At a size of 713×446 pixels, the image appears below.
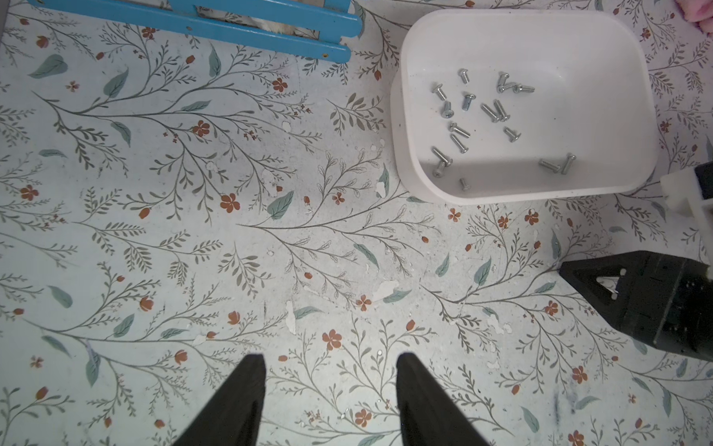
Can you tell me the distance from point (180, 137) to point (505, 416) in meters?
0.431

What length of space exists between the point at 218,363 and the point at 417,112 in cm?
31.4

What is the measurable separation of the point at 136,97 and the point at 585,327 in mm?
533

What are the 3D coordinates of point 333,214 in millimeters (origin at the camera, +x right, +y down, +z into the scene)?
(-25, -9, 272)

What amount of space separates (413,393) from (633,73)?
1.233ft

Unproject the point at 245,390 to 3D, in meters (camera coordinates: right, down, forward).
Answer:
(-0.029, 0.040, 0.066)

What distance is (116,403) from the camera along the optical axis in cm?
22.4

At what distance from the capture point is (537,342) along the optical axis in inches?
12.17

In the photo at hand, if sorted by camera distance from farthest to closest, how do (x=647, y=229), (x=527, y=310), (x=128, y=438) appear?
(x=647, y=229) > (x=527, y=310) > (x=128, y=438)

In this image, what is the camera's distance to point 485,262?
0.993ft

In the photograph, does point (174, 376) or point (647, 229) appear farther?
point (647, 229)

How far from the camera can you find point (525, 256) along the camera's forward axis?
1.026ft

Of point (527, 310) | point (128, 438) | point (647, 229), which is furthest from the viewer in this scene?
point (647, 229)

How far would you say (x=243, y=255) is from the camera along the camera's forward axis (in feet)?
0.827

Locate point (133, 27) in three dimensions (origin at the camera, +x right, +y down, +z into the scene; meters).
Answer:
(-0.224, -0.184, 0.244)

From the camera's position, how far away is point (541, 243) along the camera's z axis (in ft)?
1.042

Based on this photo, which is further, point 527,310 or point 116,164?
point 527,310

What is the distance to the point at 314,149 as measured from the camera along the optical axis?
273mm

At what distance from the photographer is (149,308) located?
9.18 inches

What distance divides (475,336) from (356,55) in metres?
0.313

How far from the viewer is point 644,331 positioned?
0.788 feet

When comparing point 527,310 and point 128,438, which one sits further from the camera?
point 527,310
